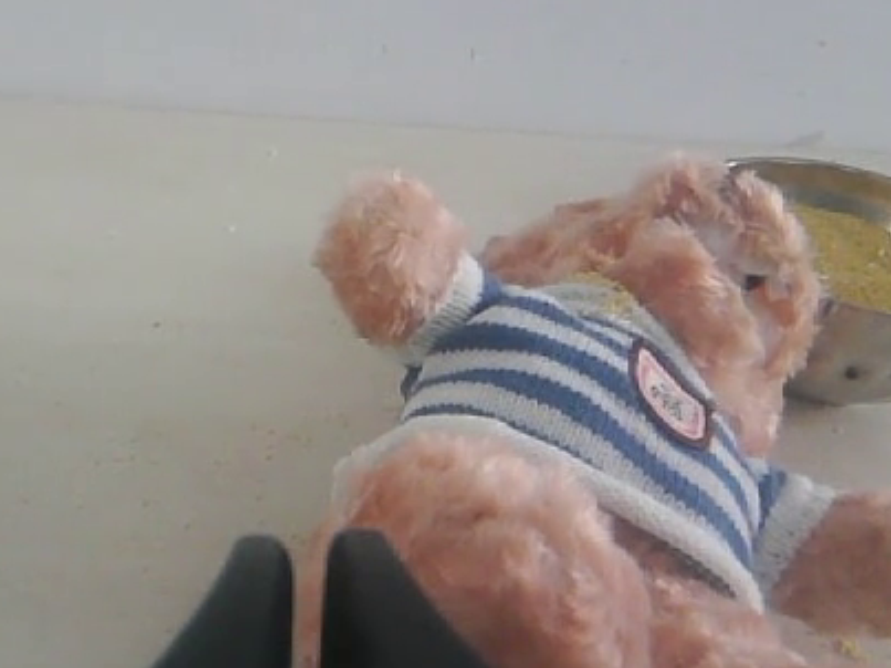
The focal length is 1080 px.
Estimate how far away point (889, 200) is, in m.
0.496
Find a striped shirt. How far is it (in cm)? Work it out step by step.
Position in the image: (564, 370)
Edge pixels: (400, 351), (829, 498)
Span in the image = √((829 − 400)² + (498 − 351)²) = 453 px
Actual span ≈ 13.8 cm
Distance from the camera = focal length × actual span ÷ span in the image = 1080 × 13.8 ÷ 453 = 32.9 cm
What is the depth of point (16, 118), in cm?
65.1
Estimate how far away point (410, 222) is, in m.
0.312
